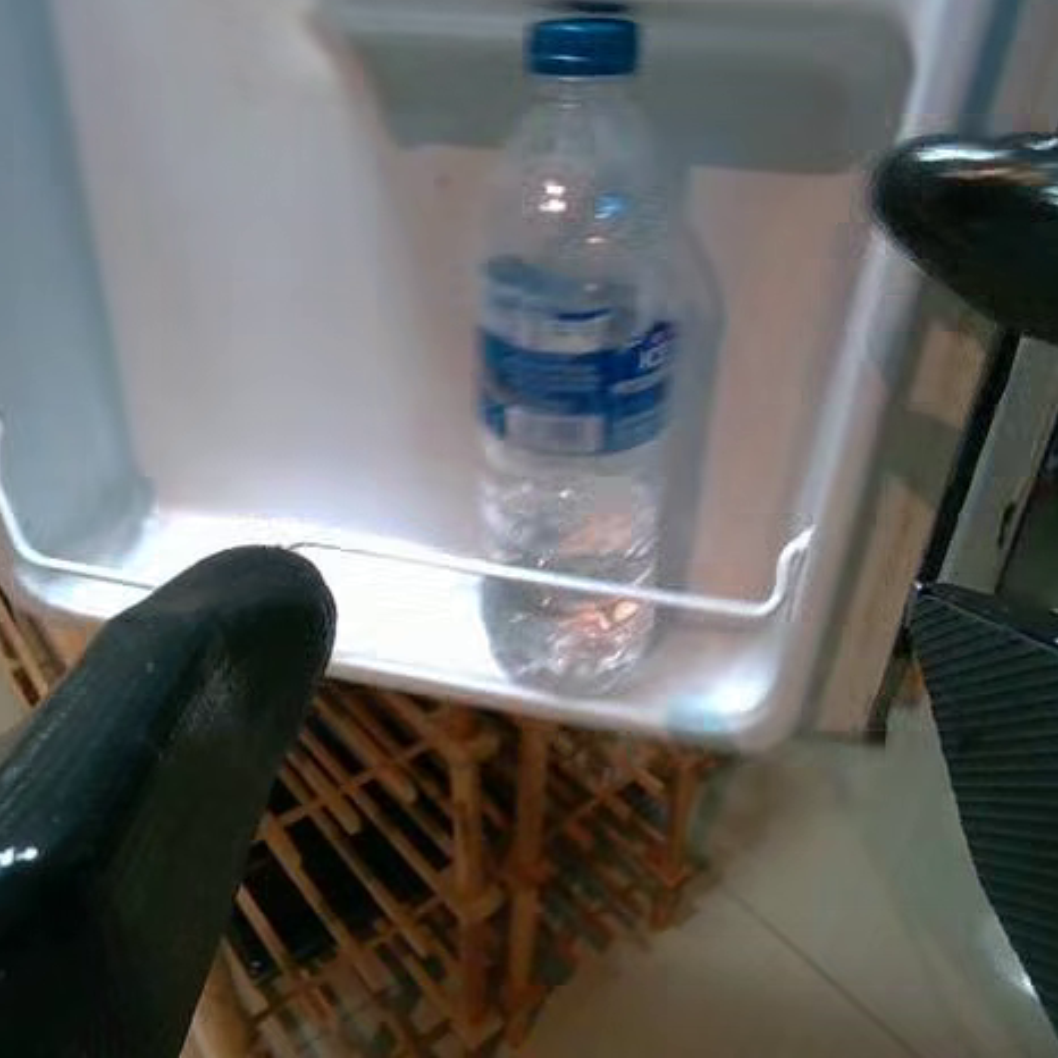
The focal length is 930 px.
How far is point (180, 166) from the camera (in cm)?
35.2
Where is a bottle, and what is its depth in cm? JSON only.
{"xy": [575, 332], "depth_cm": 30.6}
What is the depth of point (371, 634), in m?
0.388
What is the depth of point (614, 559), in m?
0.354
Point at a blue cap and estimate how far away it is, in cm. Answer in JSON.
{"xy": [571, 46], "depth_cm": 26.3}
